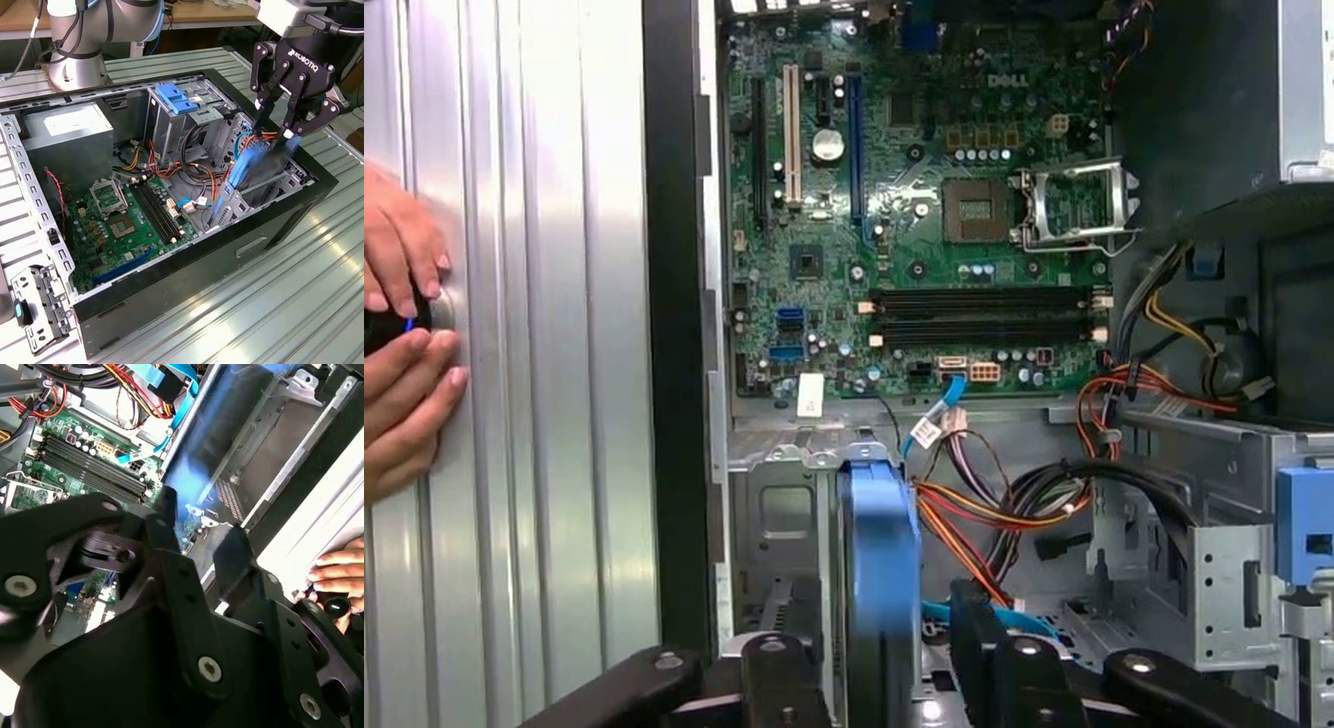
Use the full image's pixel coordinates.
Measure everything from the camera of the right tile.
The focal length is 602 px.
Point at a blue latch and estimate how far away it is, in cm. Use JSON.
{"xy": [1302, 523], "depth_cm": 23.8}
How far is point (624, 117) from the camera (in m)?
0.40
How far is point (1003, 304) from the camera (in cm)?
38.4
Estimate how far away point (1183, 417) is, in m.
0.31
